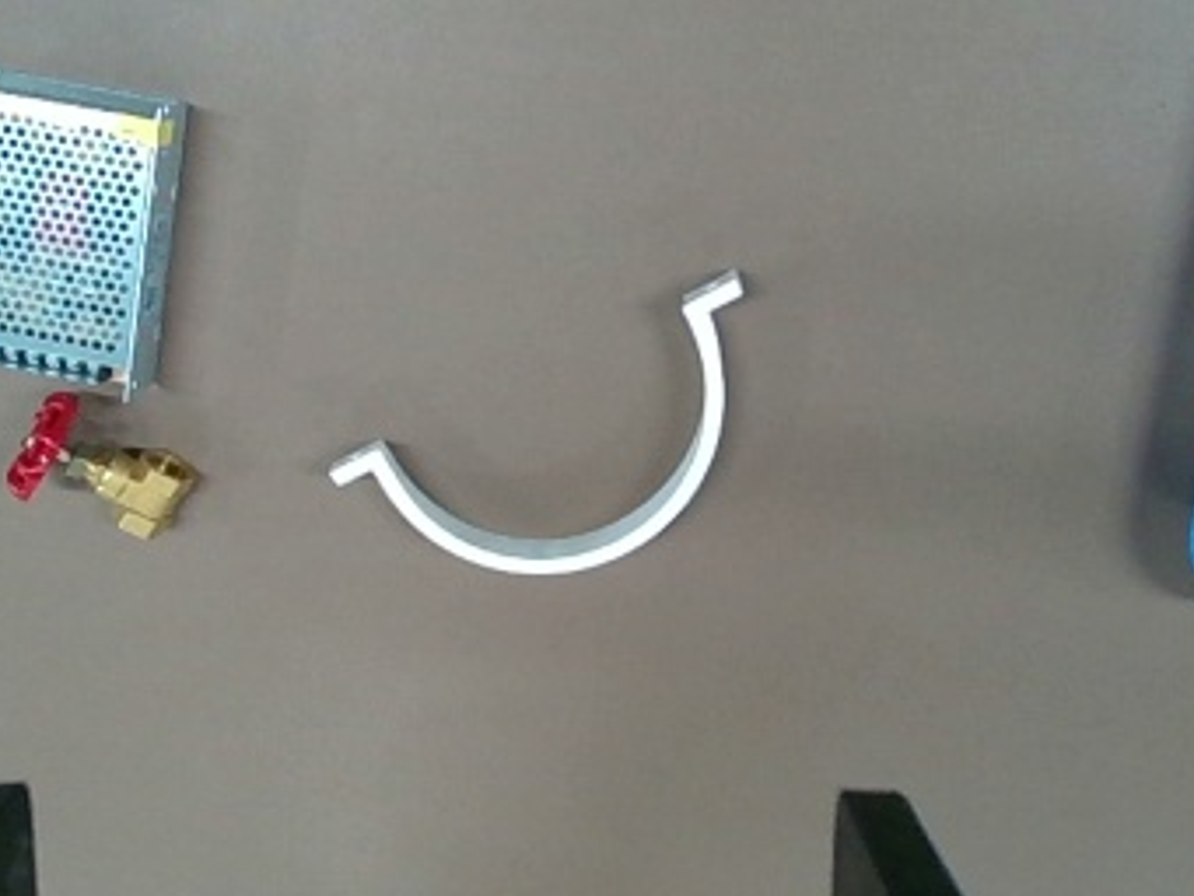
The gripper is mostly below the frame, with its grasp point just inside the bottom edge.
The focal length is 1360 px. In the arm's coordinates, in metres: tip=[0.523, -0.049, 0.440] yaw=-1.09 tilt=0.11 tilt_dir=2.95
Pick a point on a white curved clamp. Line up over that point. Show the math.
White curved clamp: pixel (456, 537)
Going straight down, the gripper lands at: (567, 312)
Gap right in the picture: about -0.050 m
Gap up in the picture: about -0.099 m
Picture right, in the arm's axes = (cos(yaw), sin(yaw)) = (cos(-1.09), sin(-1.09)) = (0.462, -0.887)
Picture up, in the arm's axes = (-sin(yaw), cos(yaw)) = (0.887, 0.462)
Move = gap right * picture right + gap up * picture up = -0.050 * (0.462, -0.887) + (-0.099) * (0.887, 0.462) = (-0.111, -0.001) m
Target = tip + move = (0.523, -0.049) + (-0.111, -0.001) = (0.412, -0.050) m
Length of the move = sqrt((-0.111)^2 + (-0.001)^2) = 0.111 m
Lined up before the move (within 0.02 m)? 0.111 >= 0.02, so no
